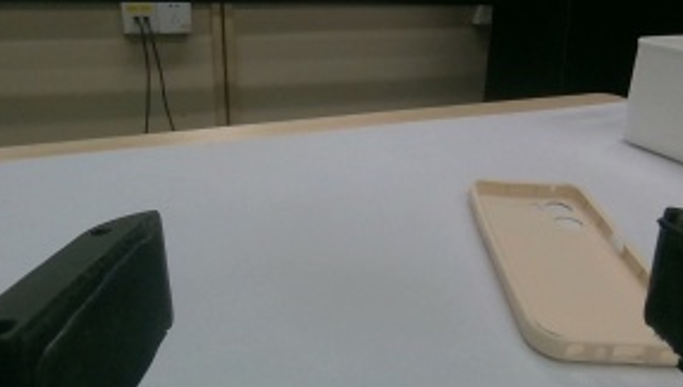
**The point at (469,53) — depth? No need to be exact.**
About 190 cm

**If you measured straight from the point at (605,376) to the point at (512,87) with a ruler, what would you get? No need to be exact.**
About 139 cm

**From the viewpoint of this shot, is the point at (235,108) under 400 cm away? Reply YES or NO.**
YES

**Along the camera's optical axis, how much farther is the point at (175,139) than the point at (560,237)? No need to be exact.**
About 18 cm

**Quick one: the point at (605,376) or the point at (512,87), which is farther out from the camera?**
The point at (512,87)

